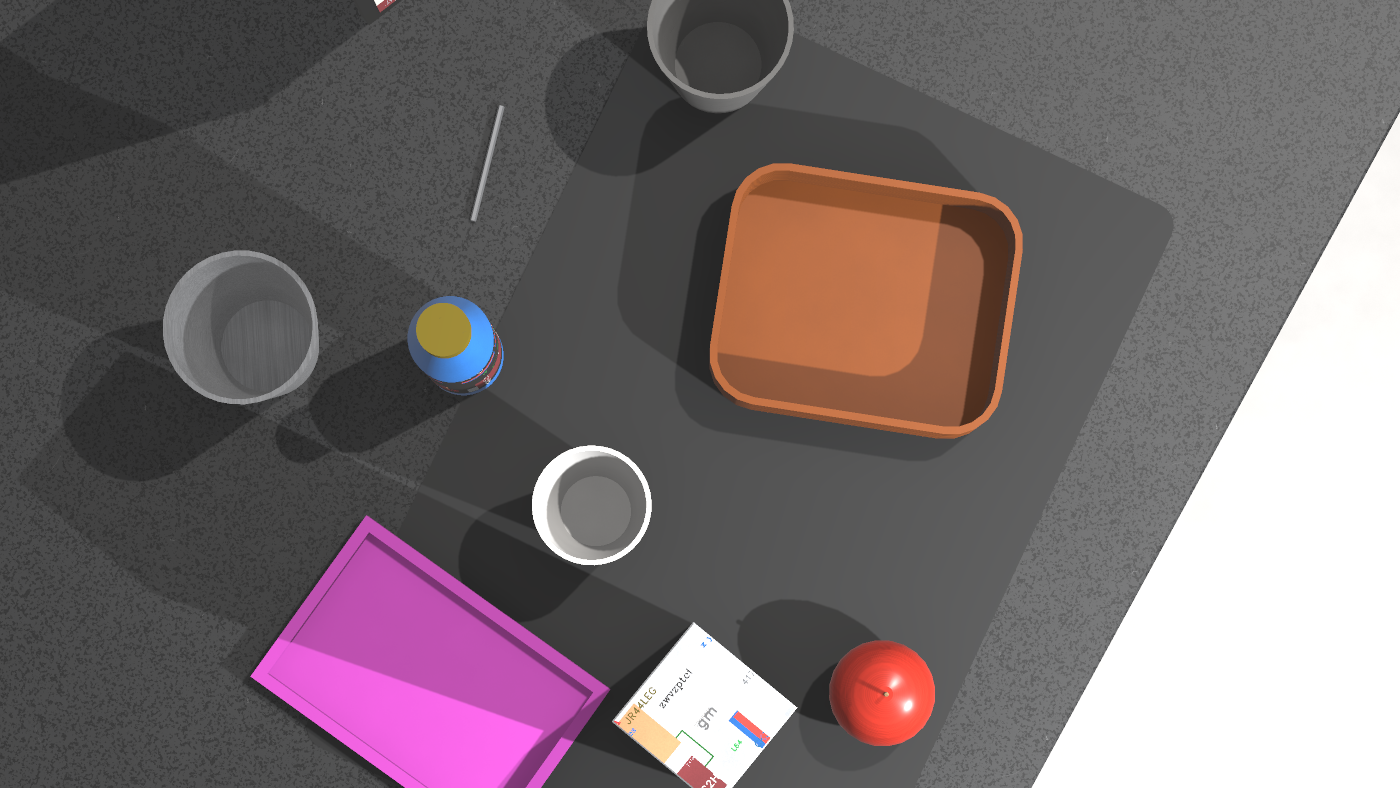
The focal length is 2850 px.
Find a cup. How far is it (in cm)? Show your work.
Position in the image: (241, 328)
Edge pixels: (241, 251), (241, 403)
Span in pixels = 403 - 251 = 152 px
Physical span ≈ 9.3 cm
Depth = focal length × physical span / span in pixels = 2850 × 9.3 / 152 = 174.4 cm
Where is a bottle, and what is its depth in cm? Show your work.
Position in the image: (455, 345)
Edge pixels: (427, 375), (485, 316)
Span in pixels = √((485 - 427)² + (375 - 316)²) = 83 px
Physical span ≈ 4.7 cm
Depth = focal length × physical span / span in pixels = 2850 × 4.7 / 83 = 161.4 cm
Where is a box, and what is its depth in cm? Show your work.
Position in the image: (704, 712)
Edge pixels: (653, 672), (756, 757)
Span in pixels = √((756 - 653)² + (757 - 672)²) = 134 px
Physical span ≈ 7.2 cm
Depth = focal length × physical span / span in pixels = 2850 × 7.2 / 134 = 153.1 cm
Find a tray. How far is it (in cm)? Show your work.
Position in the image: (426, 673)
Edge pixels: (308, 596), (552, 770)
Span in pixels = √((552 - 308)² + (770 - 596)²) = 300 px
Physical span ≈ 17.9 cm
Depth = focal length × physical span / span in pixels = 2850 × 17.9 / 300 = 170.0 cm
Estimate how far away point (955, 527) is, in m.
1.73
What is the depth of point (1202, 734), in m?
2.53
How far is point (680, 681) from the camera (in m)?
1.54
